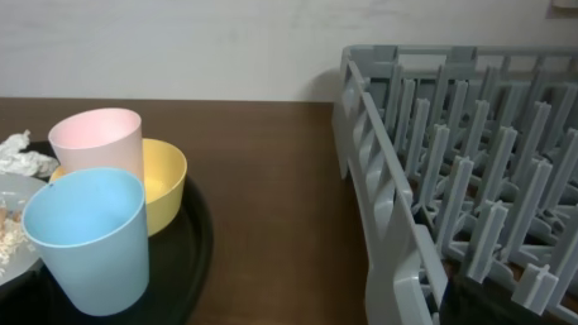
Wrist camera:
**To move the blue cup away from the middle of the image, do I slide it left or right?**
left

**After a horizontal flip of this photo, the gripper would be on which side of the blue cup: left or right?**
left

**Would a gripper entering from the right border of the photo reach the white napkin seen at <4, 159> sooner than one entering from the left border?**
no

